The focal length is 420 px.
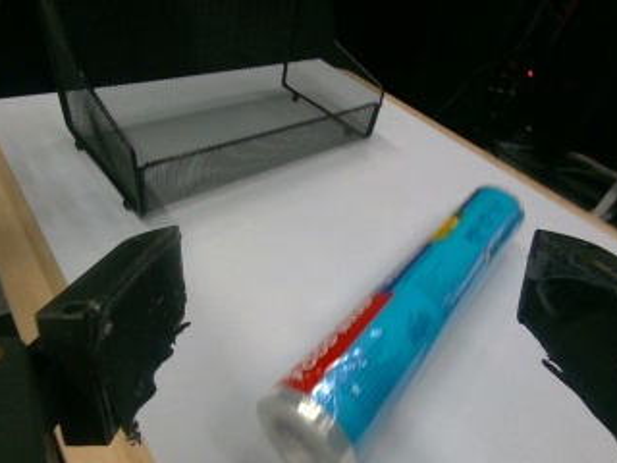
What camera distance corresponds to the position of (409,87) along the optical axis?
156.5 cm

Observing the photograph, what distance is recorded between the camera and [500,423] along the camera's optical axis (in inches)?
11.05

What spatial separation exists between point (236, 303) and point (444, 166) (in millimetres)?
332

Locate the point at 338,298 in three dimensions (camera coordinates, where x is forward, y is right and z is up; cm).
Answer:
(34.0, 2.4, -5.4)

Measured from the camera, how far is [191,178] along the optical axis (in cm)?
37.5

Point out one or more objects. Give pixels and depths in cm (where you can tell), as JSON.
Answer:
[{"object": "mesh tray", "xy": [220, 116]}, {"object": "roll", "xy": [413, 298], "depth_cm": 27.3}]

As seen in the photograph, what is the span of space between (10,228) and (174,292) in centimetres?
33.1

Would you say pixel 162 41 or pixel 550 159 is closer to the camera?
pixel 162 41

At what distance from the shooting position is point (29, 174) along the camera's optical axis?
387 millimetres

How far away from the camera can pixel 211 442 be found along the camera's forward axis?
24.3 centimetres

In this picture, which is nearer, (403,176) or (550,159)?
(403,176)

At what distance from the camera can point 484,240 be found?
0.335m

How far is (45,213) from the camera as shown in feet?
1.166

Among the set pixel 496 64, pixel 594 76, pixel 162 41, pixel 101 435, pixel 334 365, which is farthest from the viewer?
pixel 594 76

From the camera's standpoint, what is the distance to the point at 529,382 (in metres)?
0.308

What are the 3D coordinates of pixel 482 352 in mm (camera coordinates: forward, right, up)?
(323, 135, -93)

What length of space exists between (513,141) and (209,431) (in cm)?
228.6

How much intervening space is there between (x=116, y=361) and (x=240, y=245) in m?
0.299
